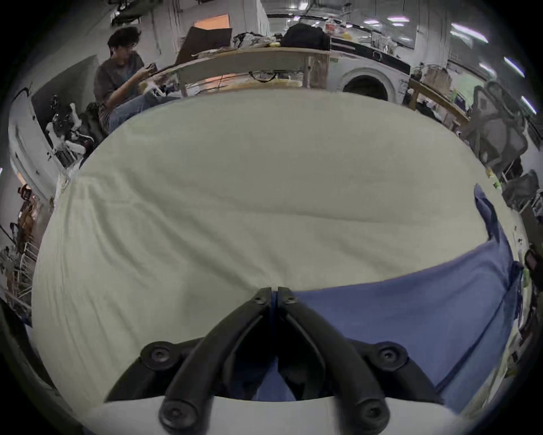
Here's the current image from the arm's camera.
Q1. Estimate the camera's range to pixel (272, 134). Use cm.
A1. 24 cm

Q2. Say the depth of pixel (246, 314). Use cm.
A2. 7 cm

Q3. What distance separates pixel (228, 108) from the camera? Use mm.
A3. 336 mm

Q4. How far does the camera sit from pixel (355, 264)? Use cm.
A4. 13 cm

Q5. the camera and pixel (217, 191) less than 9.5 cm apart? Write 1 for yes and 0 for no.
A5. 0

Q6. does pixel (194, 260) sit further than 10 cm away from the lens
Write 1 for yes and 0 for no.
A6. 1

